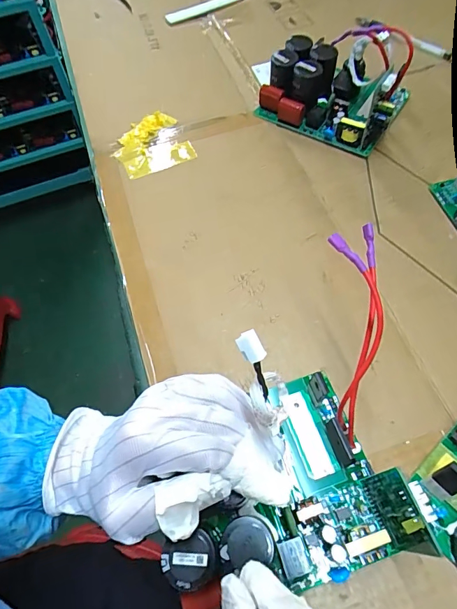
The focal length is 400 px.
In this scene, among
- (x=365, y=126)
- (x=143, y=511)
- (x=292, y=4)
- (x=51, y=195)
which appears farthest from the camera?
(x=51, y=195)

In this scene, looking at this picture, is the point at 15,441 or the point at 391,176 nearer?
the point at 15,441

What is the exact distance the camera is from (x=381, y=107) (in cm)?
38.1

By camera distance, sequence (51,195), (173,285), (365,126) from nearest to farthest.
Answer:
(173,285) < (365,126) < (51,195)

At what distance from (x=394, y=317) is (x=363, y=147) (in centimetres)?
19.8

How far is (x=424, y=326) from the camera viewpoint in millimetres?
324

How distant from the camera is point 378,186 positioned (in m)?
0.398

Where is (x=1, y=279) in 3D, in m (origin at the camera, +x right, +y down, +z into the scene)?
(-0.667, -0.073, 1.161)

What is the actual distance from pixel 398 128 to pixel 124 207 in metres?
0.313

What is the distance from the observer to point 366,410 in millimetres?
290

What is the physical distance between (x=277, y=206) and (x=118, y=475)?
0.905 feet

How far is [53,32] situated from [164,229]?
1135 mm

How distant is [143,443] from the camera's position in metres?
0.209

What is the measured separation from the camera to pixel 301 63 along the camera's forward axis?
0.419 meters

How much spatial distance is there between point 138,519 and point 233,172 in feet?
1.060

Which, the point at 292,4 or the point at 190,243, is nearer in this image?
the point at 190,243

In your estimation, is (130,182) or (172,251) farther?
(130,182)

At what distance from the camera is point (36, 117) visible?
1102 mm

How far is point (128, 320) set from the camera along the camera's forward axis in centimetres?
34.8

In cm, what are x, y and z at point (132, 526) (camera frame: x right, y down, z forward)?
(-5.0, 11.5, 20.6)

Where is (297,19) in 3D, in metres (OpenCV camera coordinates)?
(0.095, -0.395, 0.548)

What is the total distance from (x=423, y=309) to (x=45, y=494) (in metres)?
0.311

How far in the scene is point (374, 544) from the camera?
8.91 inches
